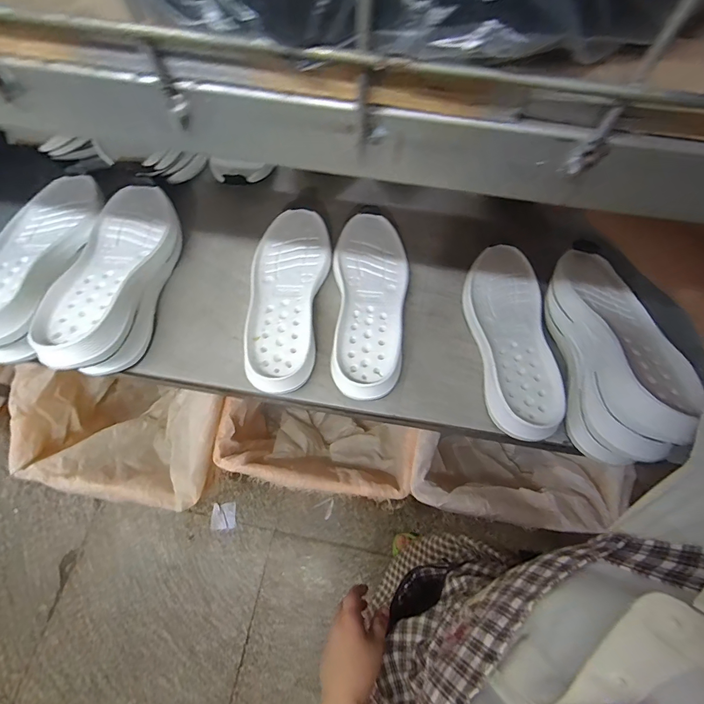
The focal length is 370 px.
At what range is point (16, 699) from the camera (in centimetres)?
111.7

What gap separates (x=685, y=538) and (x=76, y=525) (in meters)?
1.653

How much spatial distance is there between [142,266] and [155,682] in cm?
133.5

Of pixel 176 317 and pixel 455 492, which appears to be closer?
pixel 176 317

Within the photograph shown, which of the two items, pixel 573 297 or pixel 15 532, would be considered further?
pixel 15 532

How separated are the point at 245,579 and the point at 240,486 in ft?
0.977

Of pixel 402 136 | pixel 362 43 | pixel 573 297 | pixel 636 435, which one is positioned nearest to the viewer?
pixel 362 43

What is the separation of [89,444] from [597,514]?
49.21 inches

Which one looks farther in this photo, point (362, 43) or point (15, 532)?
point (15, 532)

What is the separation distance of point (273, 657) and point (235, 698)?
14.8 cm

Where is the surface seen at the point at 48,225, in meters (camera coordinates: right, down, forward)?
(-0.430, -0.180, 0.528)

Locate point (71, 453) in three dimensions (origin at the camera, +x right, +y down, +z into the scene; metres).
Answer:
(-0.702, 0.254, 0.931)

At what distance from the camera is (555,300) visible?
0.480 m

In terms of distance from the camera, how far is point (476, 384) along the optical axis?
487 millimetres

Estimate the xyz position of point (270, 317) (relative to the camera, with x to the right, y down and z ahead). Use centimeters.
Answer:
(-10.8, -4.6, 49.2)

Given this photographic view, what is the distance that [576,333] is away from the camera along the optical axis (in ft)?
1.496

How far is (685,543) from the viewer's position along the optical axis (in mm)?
221

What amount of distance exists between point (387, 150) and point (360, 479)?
0.817 meters

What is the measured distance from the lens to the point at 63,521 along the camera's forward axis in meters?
1.298

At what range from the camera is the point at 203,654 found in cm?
115.4

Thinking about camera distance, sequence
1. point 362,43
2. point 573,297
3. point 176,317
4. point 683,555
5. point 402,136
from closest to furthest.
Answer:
point 362,43 → point 402,136 → point 683,555 → point 573,297 → point 176,317

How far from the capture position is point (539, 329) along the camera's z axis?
0.489m

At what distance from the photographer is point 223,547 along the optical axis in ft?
4.167
